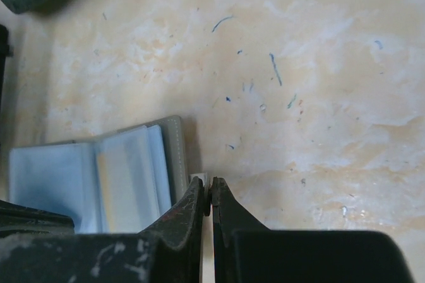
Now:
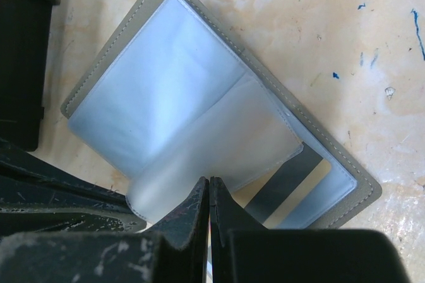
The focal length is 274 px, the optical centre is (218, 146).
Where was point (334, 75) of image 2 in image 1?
[227, 99]
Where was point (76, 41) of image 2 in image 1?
[29, 85]
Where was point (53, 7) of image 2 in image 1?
[7, 58]
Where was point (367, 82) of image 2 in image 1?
[248, 102]
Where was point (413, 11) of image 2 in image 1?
[270, 54]
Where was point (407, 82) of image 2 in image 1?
[273, 100]
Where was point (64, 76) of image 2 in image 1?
[19, 114]
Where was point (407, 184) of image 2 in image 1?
[281, 170]
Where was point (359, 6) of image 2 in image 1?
[238, 52]
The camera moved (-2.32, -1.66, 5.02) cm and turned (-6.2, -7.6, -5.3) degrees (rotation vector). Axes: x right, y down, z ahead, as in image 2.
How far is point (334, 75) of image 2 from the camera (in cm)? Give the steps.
Same point in image 1: (227, 99)
Lens distortion: small
With the camera's turn undone = (227, 99) rotated by (6.2, 7.6, 5.3) degrees = (270, 70)
Shift in x = 270 - 334 = -64 px
Pixels from centre = 270 - 218 = 52 px
Depth = (focal length * move right - pixels from centre * move ahead) / shift = (274 * (-2.32) - 52 * 5.02) / (-64) = (-635.68 - 261.04) / (-64) = -896.72 / (-64) = 14.0 cm
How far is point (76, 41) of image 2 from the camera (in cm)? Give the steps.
Same point in image 1: (29, 85)
Lens distortion: small
With the camera's turn undone = (29, 85) rotated by (6.2, 7.6, 5.3) degrees = (81, 44)
Shift in x = 81 - 76 = 5 px, too small to triangulate
Depth ~ 20.5 cm
